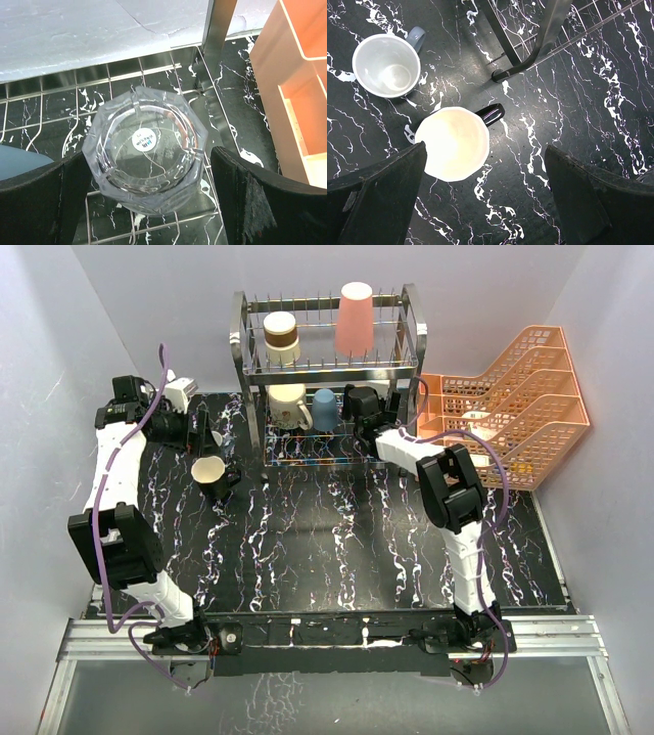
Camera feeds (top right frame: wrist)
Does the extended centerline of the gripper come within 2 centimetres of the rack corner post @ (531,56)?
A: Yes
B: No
B

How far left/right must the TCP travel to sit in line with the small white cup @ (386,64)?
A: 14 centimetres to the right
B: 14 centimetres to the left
B

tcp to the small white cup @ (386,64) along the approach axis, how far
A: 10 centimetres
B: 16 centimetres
B

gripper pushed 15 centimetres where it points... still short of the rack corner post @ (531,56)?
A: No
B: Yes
A

